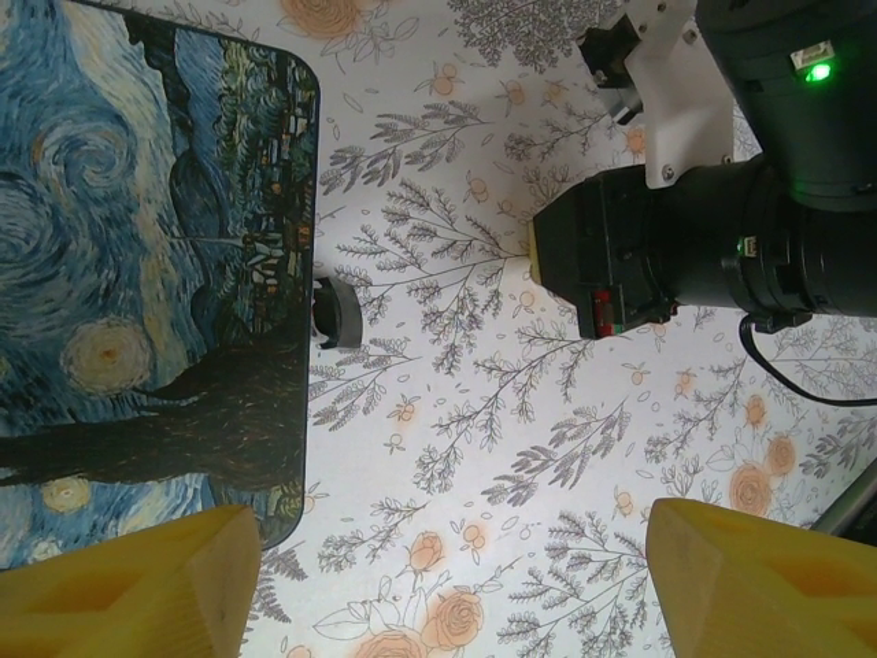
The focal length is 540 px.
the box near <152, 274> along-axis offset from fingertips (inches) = 3.4
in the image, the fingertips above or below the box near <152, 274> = below
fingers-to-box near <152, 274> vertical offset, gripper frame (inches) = up 0.6
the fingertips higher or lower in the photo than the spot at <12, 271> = lower
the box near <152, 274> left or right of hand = left
